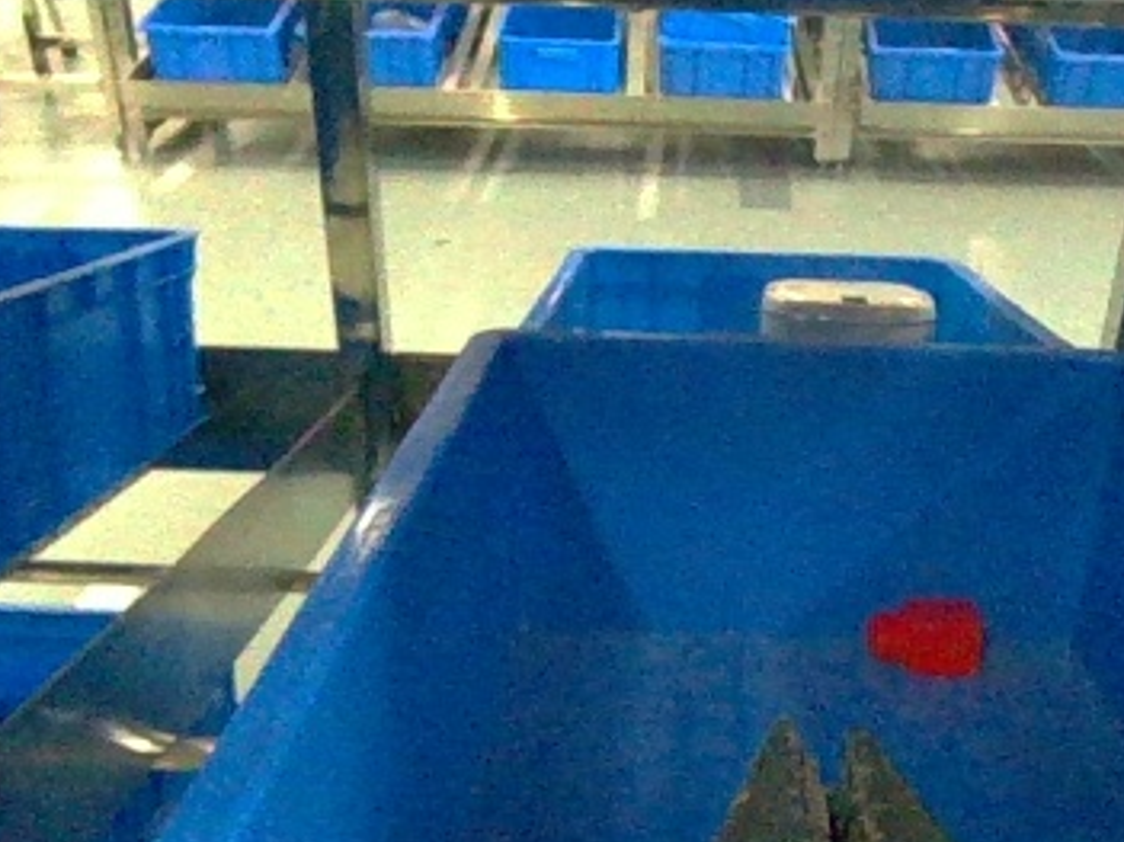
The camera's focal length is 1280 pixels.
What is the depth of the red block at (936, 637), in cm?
69.4
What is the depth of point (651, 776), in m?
0.599
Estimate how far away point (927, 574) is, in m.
0.717
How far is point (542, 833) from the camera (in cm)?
55.6
